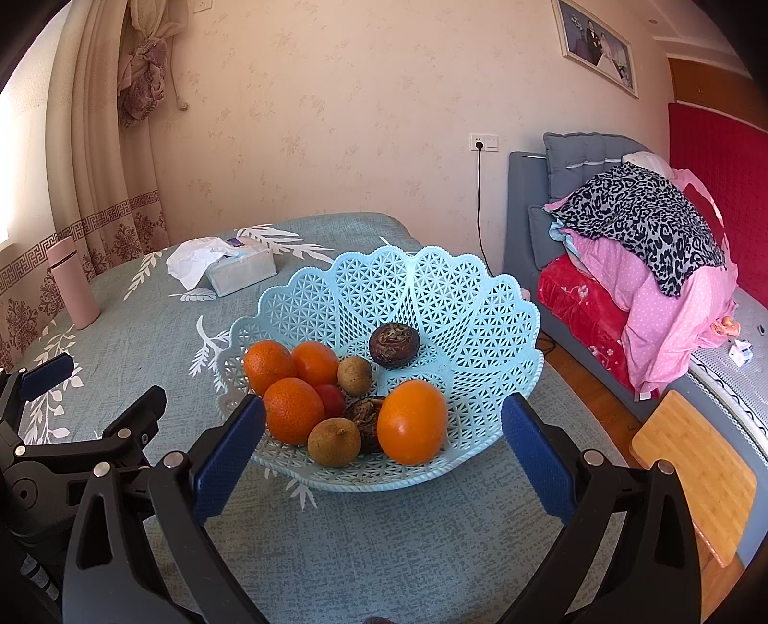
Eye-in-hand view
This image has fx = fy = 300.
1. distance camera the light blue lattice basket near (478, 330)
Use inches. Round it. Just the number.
9
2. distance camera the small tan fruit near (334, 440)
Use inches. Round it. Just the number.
5
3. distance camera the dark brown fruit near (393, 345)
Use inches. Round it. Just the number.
9
